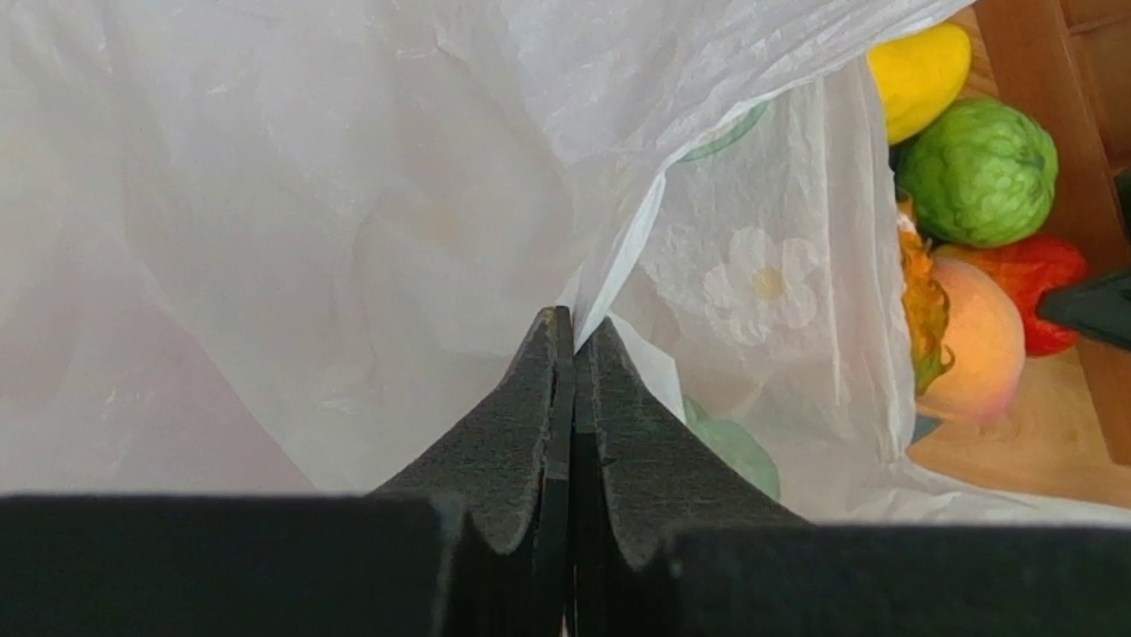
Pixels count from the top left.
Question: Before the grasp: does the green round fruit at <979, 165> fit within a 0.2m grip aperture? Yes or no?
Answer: Yes.

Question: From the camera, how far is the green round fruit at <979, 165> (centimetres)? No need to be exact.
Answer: 42cm.

